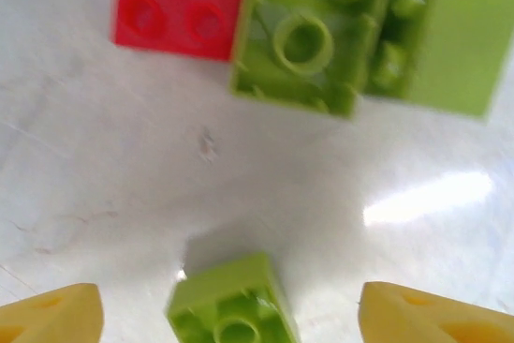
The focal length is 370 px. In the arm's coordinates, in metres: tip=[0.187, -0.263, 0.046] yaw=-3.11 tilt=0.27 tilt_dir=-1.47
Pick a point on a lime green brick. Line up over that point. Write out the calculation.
Lime green brick: pixel (455, 11)
Spot straight below the gripper: (230, 271)
Error right in the picture ≈ 0.048 m
Error up in the picture ≈ 0.070 m
Picture right, in the arm's axes = (cos(yaw), sin(yaw)) = (cos(-3.11), sin(-3.11)) = (-1.000, -0.032)
Picture up, in the arm's axes = (-sin(yaw), cos(yaw)) = (0.032, -1.000)
Move = error right · picture right + error up · picture up = 0.048 · (-1.000, -0.032) + 0.070 · (0.032, -1.000) = (-0.046, -0.072) m
Goal = tip + move = (0.187, -0.263) + (-0.046, -0.072) = (0.141, -0.335) m
Distance to move = √((-0.046)² + (-0.072)²) = 0.085 m
Lined up before the move (within 0.02 m)? 0.085 ≥ 0.02, so no
